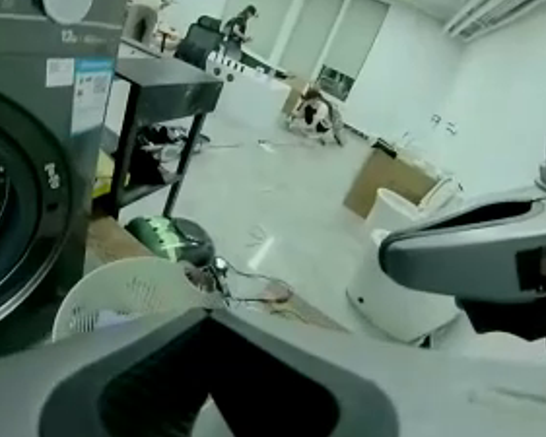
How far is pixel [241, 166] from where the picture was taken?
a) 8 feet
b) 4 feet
a
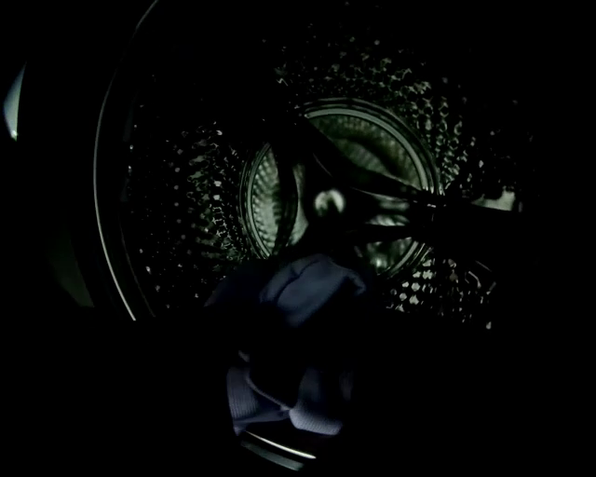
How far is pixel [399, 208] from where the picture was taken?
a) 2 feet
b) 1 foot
b
